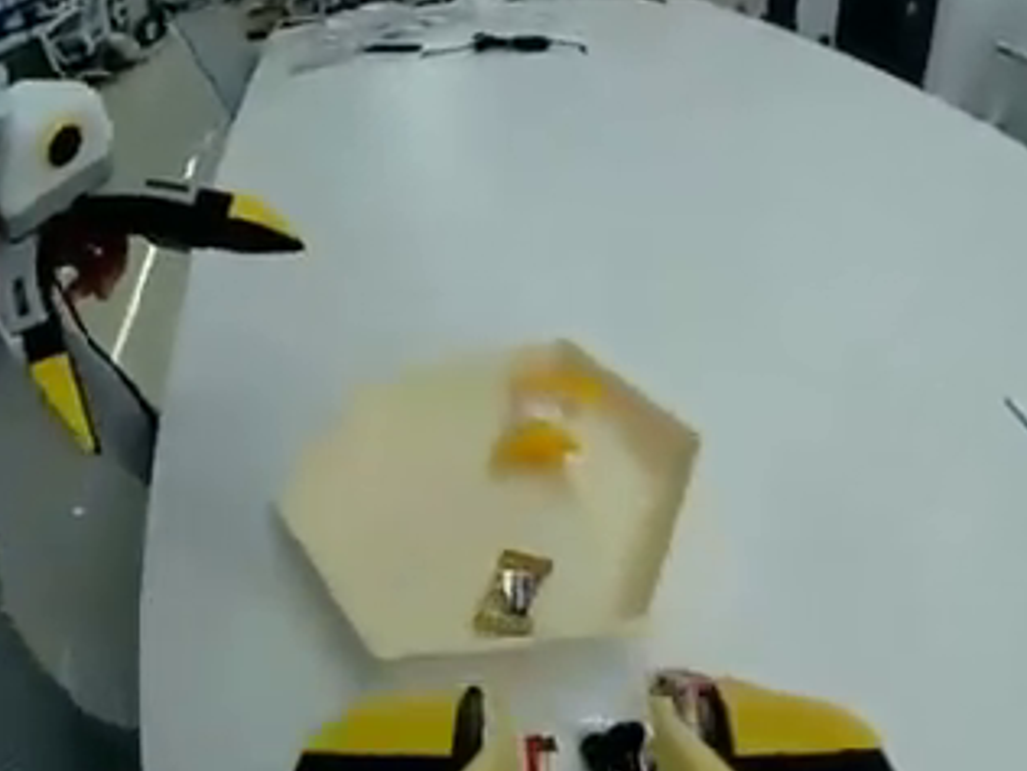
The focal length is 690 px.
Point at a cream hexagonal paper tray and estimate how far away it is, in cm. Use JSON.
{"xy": [401, 512], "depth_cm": 35.1}
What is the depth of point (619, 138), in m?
0.775
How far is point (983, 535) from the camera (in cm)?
35.2
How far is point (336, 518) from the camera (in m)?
0.343
